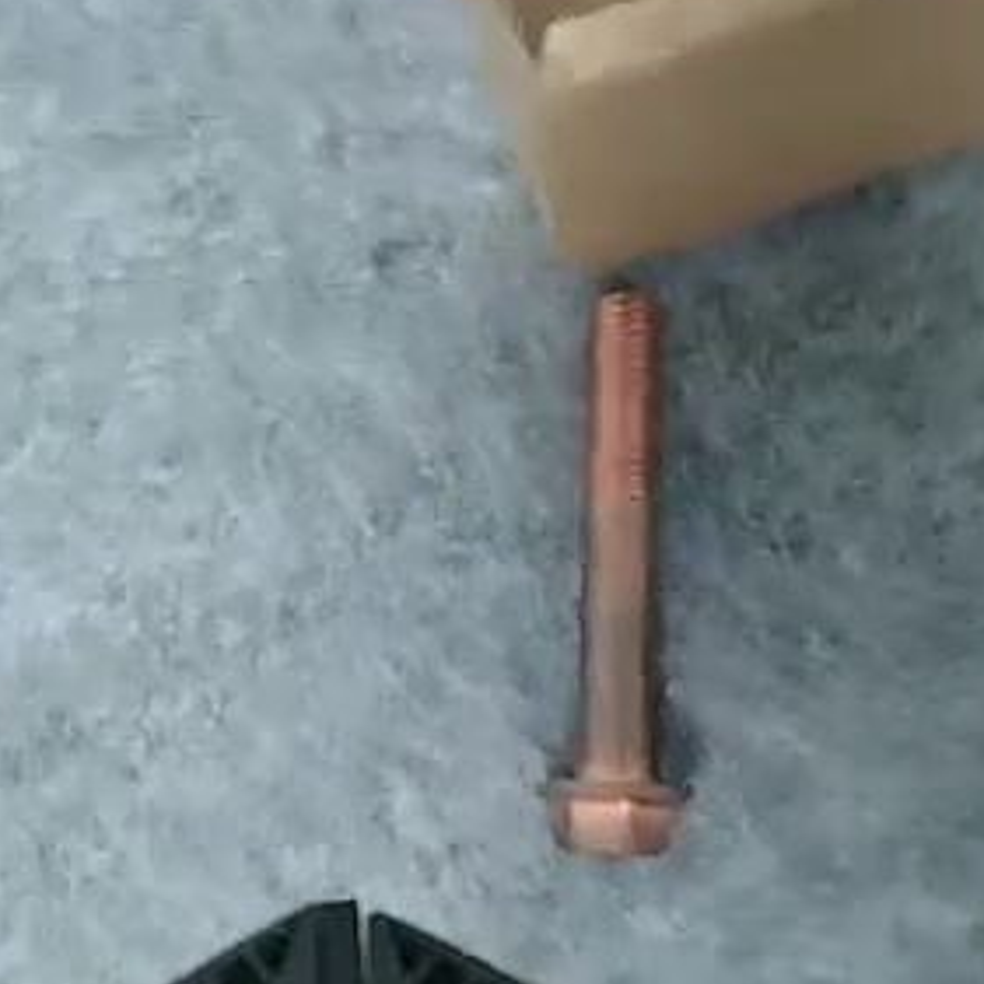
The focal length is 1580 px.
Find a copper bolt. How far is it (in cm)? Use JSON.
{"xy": [614, 807], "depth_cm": 20.2}
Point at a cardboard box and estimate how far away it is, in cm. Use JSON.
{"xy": [737, 26], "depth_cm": 15.2}
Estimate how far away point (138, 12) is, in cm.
23.0
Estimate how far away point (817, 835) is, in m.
0.214
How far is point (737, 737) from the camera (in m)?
0.215
